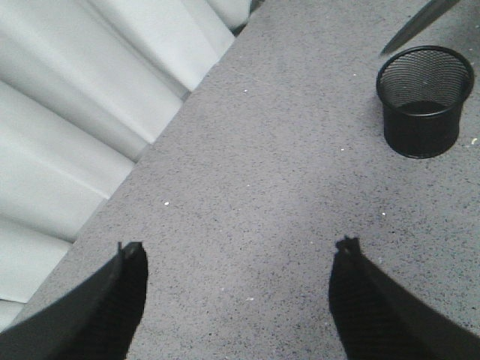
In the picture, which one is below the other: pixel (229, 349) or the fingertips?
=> Pixel (229, 349).
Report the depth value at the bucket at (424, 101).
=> About 0.458 meters.
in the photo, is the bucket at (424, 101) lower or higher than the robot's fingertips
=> Higher.
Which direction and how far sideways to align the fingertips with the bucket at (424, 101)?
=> 0.232 meters right.
